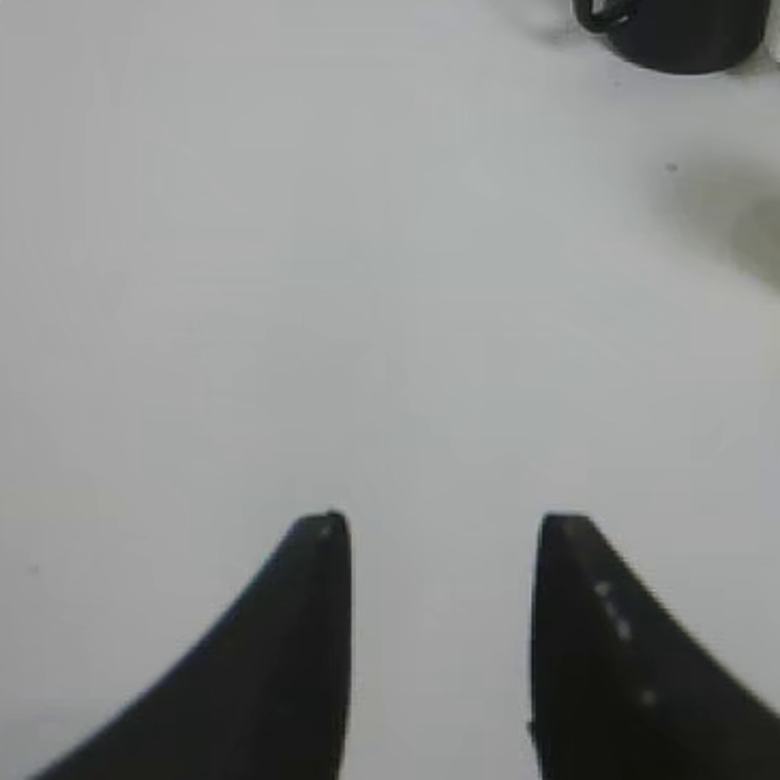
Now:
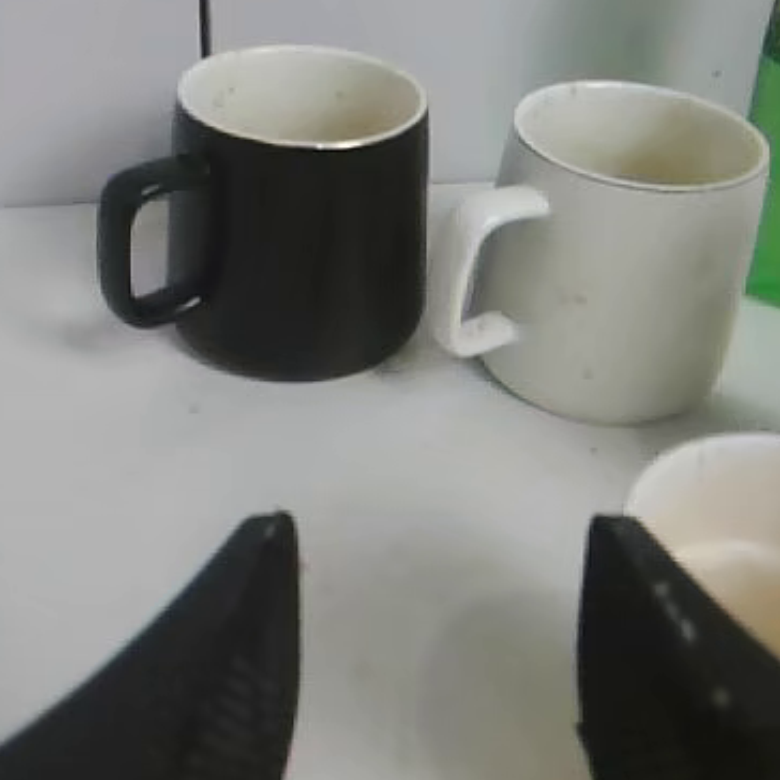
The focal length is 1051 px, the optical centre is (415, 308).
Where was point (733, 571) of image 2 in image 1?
out of view
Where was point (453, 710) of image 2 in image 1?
[745, 236]
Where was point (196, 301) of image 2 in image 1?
[625, 18]
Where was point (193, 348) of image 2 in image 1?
[617, 48]
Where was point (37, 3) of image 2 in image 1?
out of view
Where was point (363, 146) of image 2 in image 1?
out of view
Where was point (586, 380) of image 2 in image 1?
out of view
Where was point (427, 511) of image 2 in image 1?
[746, 149]
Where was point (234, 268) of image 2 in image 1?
[650, 0]
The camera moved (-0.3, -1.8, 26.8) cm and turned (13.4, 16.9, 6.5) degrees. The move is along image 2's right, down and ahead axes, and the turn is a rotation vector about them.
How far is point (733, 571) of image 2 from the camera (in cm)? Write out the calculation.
Same point in image 1: out of view, so can't triangulate
Estimated depth ~ 21.5 cm
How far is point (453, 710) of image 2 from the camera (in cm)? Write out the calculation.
Same point in image 1: (745, 236)
Lens distortion: small
Without the rotation = (745, 236) rotated by (-13.4, -16.9, -6.5) degrees = (429, 464)
Disparity in y = 464 - 710 = -246 px
Pixels from centre = 464 - 308 = 156 px
Depth = (focal length * move down - pixels from centre * move ahead) / disparity = (1051 * (-1.8) - 156 * 26.8) / (-246) = (-1891.8 - 4180.8) / (-246) = -6072.6 / (-246) = 24.7 cm
